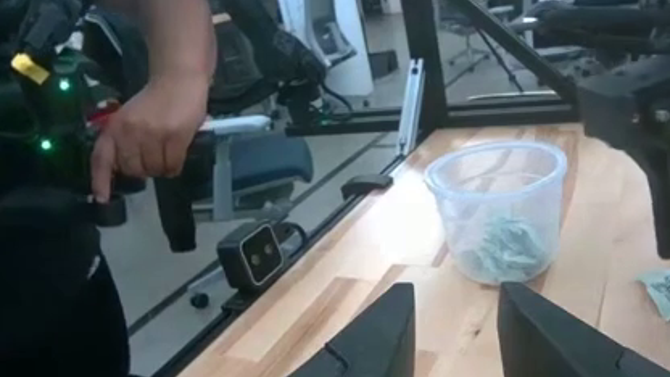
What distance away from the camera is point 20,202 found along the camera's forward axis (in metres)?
0.407

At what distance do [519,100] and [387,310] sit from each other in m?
0.748

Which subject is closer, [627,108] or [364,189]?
[627,108]

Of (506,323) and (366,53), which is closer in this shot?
(506,323)

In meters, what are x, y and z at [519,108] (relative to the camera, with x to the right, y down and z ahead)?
(0.273, -0.118, 0.751)

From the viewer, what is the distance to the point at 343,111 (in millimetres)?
922

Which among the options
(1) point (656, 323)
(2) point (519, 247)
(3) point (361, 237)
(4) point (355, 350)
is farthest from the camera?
(3) point (361, 237)

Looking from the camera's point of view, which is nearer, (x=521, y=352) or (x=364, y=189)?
(x=521, y=352)

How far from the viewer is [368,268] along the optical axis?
1.498ft

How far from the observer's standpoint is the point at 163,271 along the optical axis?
248.7 cm

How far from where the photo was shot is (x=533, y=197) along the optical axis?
0.338 m

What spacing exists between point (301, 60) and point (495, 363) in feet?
2.095

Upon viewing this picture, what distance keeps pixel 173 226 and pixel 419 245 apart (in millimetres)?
1503

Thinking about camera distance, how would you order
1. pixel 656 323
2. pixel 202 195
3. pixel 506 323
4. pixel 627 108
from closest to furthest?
pixel 506 323, pixel 627 108, pixel 656 323, pixel 202 195

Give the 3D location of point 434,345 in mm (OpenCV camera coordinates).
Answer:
(66, 105, 340)

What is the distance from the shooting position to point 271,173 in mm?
1766

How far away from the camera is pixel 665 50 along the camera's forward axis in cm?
26.1

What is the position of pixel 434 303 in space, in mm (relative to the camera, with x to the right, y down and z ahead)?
(75, 86, 383)

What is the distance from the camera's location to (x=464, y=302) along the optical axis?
1.231ft

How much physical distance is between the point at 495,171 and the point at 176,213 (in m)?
1.553

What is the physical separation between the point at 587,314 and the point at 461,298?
9.1 centimetres

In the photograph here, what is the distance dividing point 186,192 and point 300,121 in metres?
0.976

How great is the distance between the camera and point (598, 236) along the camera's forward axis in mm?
411
